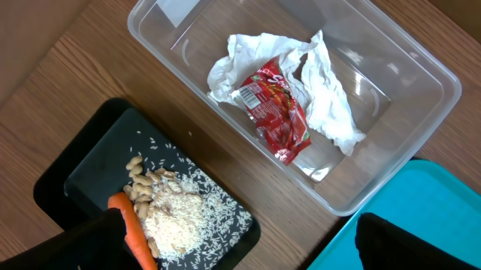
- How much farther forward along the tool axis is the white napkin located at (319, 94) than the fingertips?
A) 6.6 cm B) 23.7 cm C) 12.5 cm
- B
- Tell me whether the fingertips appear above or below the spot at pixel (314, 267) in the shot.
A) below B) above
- B
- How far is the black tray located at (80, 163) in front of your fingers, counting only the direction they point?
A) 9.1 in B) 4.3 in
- A
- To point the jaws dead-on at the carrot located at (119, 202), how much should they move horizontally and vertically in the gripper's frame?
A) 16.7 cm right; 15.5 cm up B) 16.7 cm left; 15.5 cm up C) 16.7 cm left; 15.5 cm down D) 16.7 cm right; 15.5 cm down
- C
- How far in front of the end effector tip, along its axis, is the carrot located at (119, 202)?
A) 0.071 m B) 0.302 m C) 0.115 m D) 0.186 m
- D
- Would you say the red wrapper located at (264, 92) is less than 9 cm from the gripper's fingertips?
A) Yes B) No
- B
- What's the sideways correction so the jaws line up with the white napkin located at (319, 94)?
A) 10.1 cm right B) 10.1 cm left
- A
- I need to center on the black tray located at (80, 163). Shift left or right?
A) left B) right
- A
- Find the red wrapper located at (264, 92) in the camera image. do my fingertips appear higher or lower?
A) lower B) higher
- A
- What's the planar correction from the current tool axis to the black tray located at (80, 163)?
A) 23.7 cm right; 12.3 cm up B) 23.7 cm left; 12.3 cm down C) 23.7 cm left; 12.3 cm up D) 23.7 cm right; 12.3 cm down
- B
